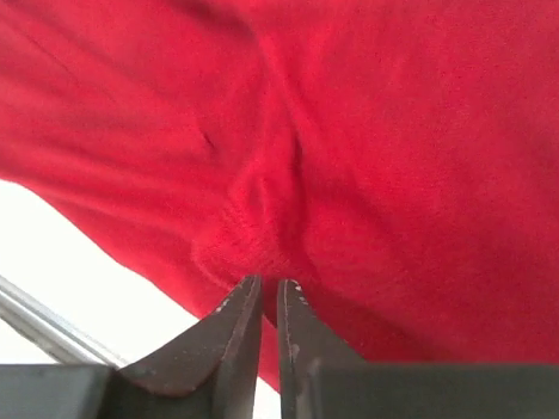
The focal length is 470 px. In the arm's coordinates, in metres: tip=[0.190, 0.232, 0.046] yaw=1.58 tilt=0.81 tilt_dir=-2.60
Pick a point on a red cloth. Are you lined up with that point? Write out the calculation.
Red cloth: at (443, 127)
Where the gripper would land if lowered vertically: (304, 273)
Offset right in the picture ≈ 0.044 m
Offset up in the picture ≈ 0.053 m
Picture right, in the arm's axes = (cos(yaw), sin(yaw)) = (cos(1.58), sin(1.58)) = (-0.009, 1.000)
Picture up, in the arm's axes = (-sin(yaw), cos(yaw)) = (-1.000, -0.009)
Move = offset right × picture right + offset up × picture up = 0.044 × (-0.009, 1.000) + 0.053 × (-1.000, -0.009) = (-0.053, 0.044) m
New position = tip + move = (0.190, 0.232) + (-0.053, 0.044) = (0.137, 0.276) m
Distance to move = √((-0.053)² + 0.044²) = 0.069 m
Lined up (within 0.02 m)? 0.069 ≥ 0.02, so no
